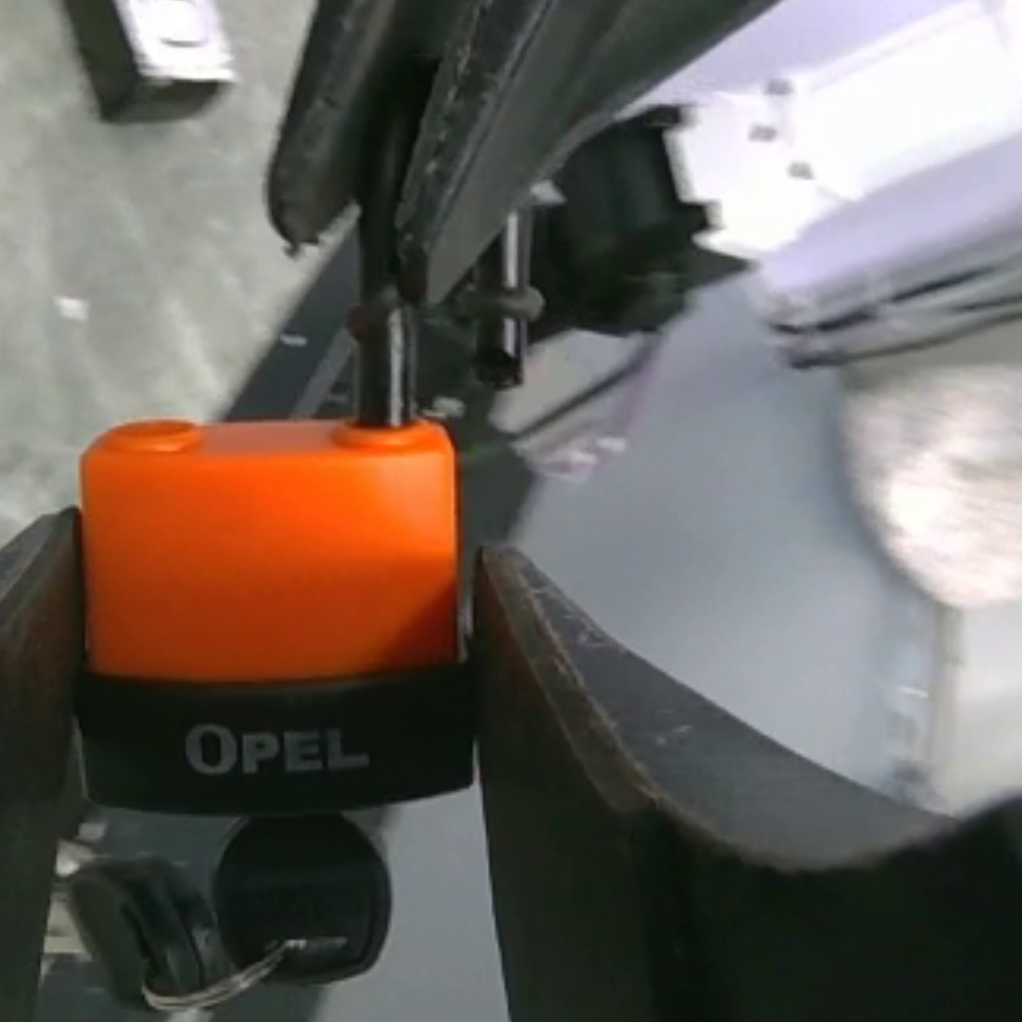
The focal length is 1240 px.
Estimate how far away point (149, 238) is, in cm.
50.2
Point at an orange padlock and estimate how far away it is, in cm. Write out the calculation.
Pixel: (276, 667)
Edge pixels: (276, 424), (276, 812)
Size in the image = 812 - 424 = 388 px
Real size ~ 4.3 cm
Depth = focal length * real size / size in the image = 1240 * 4.3 / 388 = 13.7 cm
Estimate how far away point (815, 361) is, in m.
0.88
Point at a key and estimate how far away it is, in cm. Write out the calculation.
Pixel: (298, 881)
Edge pixels: (212, 898), (389, 898)
Size in the image = 389 - 212 = 177 px
Real size ~ 2.1 cm
Depth = focal length * real size / size in the image = 1240 * 2.1 / 177 = 14.7 cm
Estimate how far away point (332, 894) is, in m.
0.14
